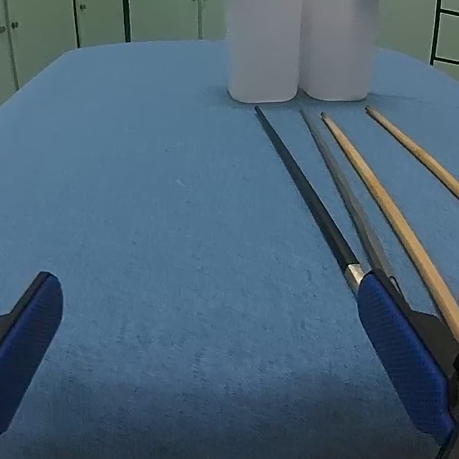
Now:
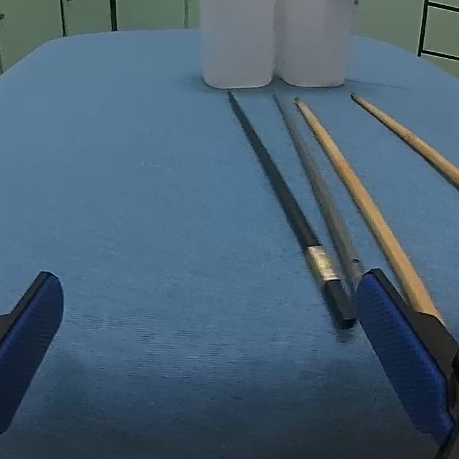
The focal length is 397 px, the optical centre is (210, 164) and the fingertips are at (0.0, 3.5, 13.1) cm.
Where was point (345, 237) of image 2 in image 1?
[380, 254]
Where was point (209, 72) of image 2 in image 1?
[236, 87]
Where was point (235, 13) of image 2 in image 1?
[263, 29]
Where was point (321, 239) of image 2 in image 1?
[358, 257]
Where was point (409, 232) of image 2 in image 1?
[439, 249]
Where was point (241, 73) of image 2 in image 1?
[267, 87]
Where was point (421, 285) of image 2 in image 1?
[453, 302]
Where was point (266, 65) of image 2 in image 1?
[291, 79]
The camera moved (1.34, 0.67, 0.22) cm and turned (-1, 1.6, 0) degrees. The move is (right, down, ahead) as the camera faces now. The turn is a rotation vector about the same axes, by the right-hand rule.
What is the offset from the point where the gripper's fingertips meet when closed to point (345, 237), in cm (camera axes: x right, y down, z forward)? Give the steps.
Same point in image 1: (380, 254)
Lens distortion: too large to triangulate
Depth by eye ≈ 17.1 cm
Right of the camera ≈ 6.1 cm
Down from the camera ≈ 3.3 cm
Offset = (right, down, depth) - fingertips = (6.1, 3.3, 17.1) - (0.0, 3.5, 13.1) = (6.1, -0.2, 4.0) cm
Would closing now pinch that exact spot? no
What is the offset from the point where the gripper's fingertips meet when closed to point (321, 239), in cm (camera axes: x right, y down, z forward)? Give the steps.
Same point in image 1: (358, 257)
Lens distortion: too large to triangulate
Depth by eye ≈ 17.5 cm
Right of the camera ≈ 5.1 cm
Down from the camera ≈ 3.4 cm
Offset = (right, down, depth) - fingertips = (5.1, 3.4, 17.5) - (0.0, 3.5, 13.1) = (5.1, -0.1, 4.4) cm
Would closing now pinch that exact spot? no
